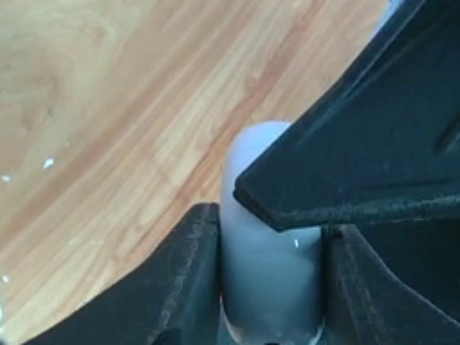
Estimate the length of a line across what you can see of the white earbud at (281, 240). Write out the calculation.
True size ~ 1.8 cm
Opposite edges: (221, 242), (320, 239)
Size in the image = sqrt((320 - 221)**2 + (242 - 239)**2) = 99 px
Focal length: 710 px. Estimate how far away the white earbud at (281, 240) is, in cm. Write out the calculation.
Distance from the camera = focal length * true size / size in the image = 710 * 1.8 / 99 = 12.9 cm
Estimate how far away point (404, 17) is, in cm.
13.6
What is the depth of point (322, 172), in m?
0.123
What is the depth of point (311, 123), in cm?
12.8
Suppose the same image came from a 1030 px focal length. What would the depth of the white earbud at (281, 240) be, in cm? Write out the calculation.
Distance from the camera = focal length * true size / size in the image = 1030 * 1.8 / 99 = 18.7 cm
